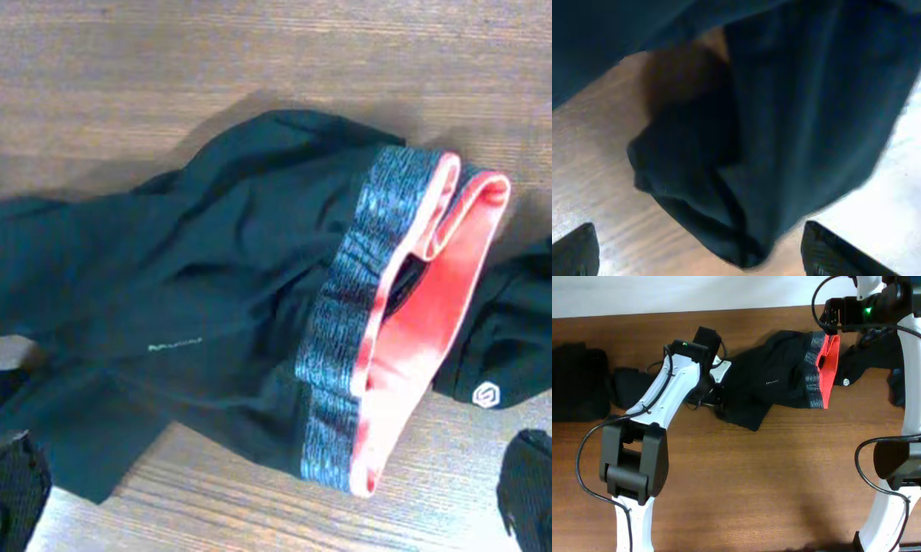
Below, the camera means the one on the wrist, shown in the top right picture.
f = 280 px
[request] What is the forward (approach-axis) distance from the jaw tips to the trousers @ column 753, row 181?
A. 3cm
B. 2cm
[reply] B
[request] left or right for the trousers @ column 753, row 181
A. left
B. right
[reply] B
